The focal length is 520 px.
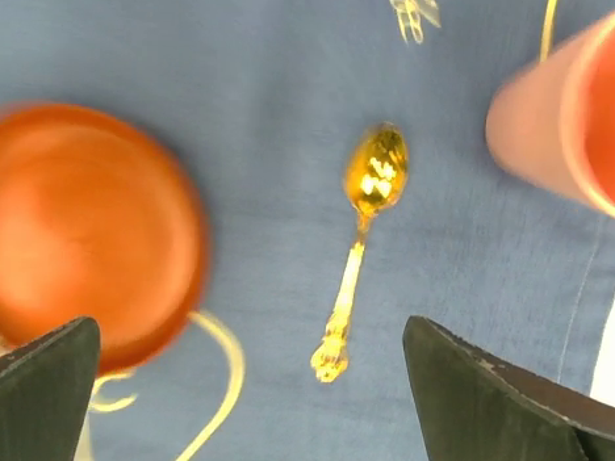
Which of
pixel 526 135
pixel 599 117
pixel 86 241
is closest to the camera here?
pixel 526 135

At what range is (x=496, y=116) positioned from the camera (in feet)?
0.98

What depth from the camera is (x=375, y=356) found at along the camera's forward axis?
0.34 m

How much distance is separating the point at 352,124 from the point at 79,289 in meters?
0.21

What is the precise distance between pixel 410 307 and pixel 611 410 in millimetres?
252

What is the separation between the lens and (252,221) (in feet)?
1.09

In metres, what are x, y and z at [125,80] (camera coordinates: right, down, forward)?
(-0.115, -0.094, 0.319)

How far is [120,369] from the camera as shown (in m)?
0.33

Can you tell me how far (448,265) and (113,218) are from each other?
0.22m

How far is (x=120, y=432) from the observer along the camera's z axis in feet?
1.15

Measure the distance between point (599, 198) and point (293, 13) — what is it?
0.20m

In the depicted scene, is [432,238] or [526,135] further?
[432,238]

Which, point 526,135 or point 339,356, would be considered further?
point 339,356

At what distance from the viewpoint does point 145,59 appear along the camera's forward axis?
12.51 inches

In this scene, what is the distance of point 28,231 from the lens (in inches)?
12.96

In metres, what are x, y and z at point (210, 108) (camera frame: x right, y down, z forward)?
(-0.061, -0.076, 0.322)

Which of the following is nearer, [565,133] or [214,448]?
[565,133]

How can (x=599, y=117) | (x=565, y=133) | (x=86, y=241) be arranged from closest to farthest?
(x=565, y=133), (x=599, y=117), (x=86, y=241)

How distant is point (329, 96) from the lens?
321 millimetres

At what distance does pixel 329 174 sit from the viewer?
327 millimetres

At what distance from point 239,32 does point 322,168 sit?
0.10m

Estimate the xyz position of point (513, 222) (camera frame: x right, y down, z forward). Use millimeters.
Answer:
(127, -5, 331)

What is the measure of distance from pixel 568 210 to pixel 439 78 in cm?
11.4
